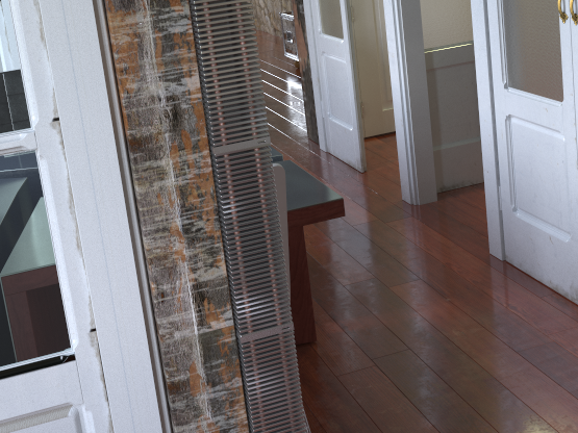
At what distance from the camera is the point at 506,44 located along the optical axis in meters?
3.41

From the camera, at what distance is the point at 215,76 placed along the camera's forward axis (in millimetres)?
1726

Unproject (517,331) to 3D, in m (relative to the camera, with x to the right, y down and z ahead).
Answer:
(0.78, 0.39, 3.25)

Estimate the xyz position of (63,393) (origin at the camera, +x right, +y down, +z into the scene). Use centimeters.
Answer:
(-44, 34, 186)

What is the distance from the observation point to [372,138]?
571cm

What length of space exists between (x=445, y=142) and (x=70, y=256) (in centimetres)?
309

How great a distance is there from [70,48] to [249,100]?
350 mm

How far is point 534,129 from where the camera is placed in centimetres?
337

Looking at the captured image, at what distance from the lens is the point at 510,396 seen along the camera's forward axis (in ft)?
9.46

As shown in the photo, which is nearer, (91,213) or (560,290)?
(91,213)

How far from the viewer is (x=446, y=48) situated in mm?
4431

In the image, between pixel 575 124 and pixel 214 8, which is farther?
pixel 575 124

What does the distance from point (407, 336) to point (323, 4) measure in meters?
2.42

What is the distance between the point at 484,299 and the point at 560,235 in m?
0.37

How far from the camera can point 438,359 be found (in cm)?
313

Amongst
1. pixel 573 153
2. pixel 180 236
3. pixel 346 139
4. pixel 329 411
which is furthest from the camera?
pixel 346 139

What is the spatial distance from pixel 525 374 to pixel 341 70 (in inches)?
97.9

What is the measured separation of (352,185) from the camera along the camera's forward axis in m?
4.91

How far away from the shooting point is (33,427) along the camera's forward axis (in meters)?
1.87

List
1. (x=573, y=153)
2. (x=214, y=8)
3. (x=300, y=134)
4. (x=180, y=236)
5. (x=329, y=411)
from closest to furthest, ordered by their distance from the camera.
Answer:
(x=214, y=8) → (x=180, y=236) → (x=329, y=411) → (x=573, y=153) → (x=300, y=134)

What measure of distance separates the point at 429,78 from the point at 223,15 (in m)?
2.91

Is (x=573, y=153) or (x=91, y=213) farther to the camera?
(x=573, y=153)

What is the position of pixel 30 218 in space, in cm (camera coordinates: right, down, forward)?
(-49, 0, 175)
